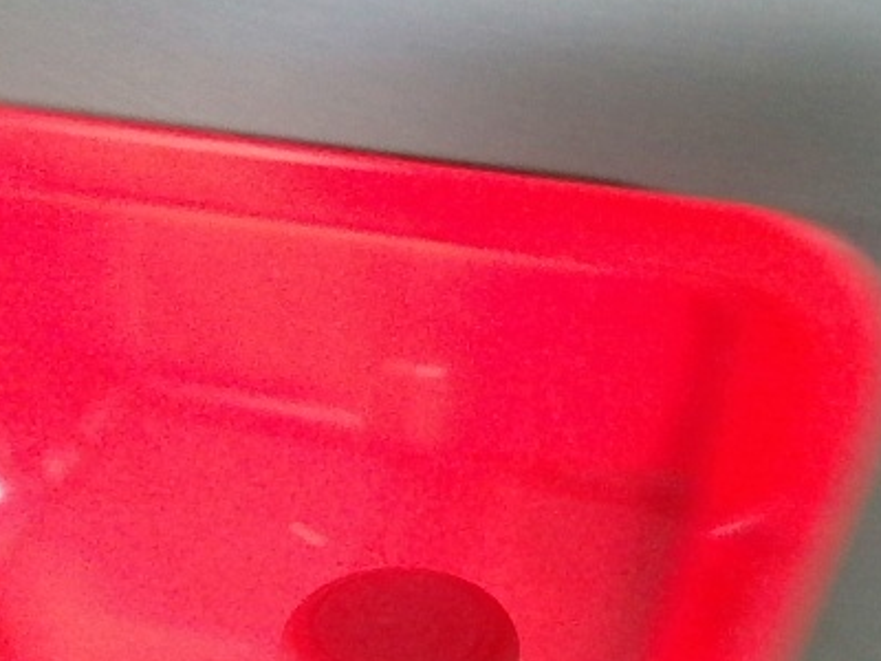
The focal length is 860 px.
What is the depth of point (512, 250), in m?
0.191
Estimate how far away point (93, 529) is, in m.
0.253
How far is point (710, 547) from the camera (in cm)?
21.4
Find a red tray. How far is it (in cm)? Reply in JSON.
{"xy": [102, 384], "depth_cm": 22.5}
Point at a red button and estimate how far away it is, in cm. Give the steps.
Pixel: (399, 653)
Edges: (283, 651), (518, 651)
Size in the image = 518 - 283 = 235 px
True size ~ 3.8 cm
Depth = focal length * true size / size in the image = 860 * 3.8 / 235 = 13.9 cm
